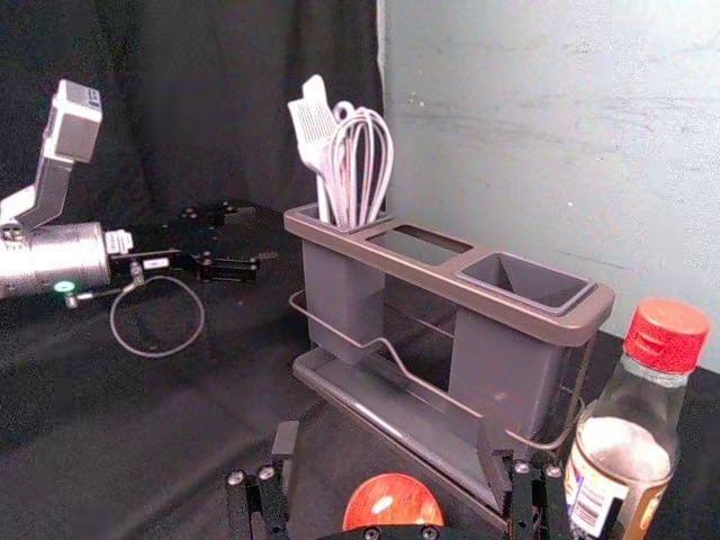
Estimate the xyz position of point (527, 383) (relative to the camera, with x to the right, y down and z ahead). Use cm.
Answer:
(9.4, 6.3, 24.8)

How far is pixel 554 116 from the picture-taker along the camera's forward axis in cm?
72.5

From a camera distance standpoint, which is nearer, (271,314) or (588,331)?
(588,331)

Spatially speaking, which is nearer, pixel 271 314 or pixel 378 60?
pixel 271 314

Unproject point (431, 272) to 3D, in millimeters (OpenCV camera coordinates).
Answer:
(42, 1, 260)

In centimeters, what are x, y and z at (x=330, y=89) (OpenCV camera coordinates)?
(-5.9, -36.9, 89.8)

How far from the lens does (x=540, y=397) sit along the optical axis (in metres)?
0.249

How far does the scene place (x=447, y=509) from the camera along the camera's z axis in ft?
0.988

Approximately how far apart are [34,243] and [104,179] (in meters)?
0.453

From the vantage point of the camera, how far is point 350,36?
857mm

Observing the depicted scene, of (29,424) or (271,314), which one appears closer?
(29,424)

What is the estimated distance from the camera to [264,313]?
1.726 feet

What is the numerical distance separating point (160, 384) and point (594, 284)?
37.2 cm

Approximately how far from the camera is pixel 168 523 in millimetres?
293

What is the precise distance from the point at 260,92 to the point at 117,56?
9.59 inches

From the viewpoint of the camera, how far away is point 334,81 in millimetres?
893

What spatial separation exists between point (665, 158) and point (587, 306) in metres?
0.560

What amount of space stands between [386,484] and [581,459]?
0.118 metres

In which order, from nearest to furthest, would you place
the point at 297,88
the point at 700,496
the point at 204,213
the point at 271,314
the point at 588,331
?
the point at 588,331 → the point at 700,496 → the point at 204,213 → the point at 271,314 → the point at 297,88

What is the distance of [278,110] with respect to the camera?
0.875 m

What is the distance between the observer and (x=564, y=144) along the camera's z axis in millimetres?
730

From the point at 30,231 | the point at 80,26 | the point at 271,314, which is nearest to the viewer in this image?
the point at 30,231

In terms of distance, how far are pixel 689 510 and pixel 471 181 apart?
26.05 inches
